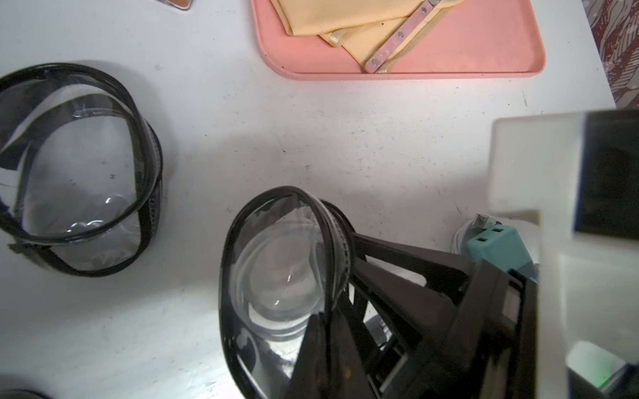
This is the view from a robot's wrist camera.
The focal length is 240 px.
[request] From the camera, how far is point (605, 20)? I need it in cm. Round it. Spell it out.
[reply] Forty-one centimetres
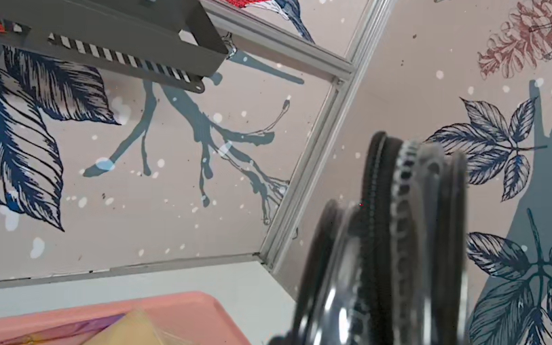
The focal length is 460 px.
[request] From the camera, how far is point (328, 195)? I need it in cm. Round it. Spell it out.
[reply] Ninety-eight centimetres
